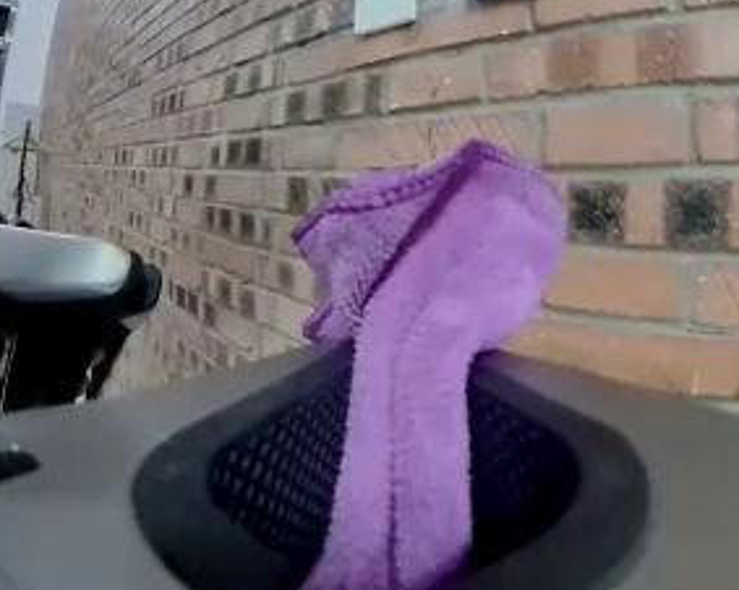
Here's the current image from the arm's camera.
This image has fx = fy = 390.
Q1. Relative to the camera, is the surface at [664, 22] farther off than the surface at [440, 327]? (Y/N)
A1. Y

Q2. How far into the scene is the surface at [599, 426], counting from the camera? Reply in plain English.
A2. The distance between the lens and the surface at [599, 426] is 6.7 cm.

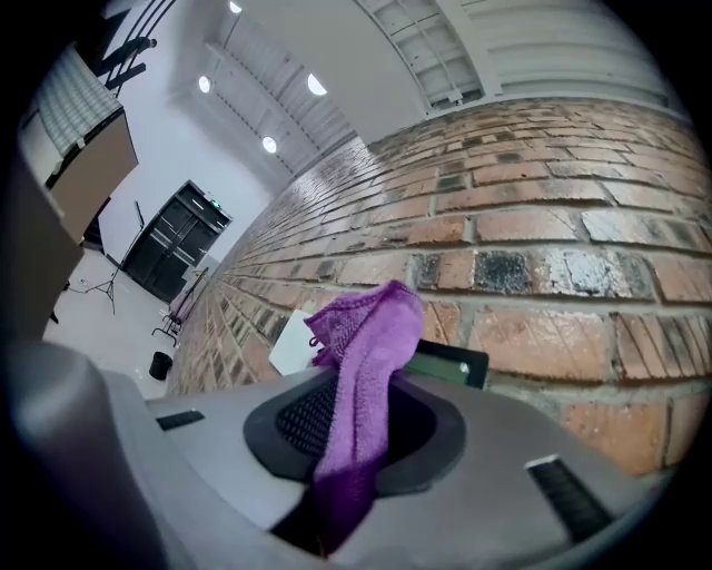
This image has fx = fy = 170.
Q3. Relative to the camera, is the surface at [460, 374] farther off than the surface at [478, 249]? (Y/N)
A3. N

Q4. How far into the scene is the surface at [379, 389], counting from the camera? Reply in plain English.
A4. The distance between the lens and the surface at [379, 389] is 8.0 cm.

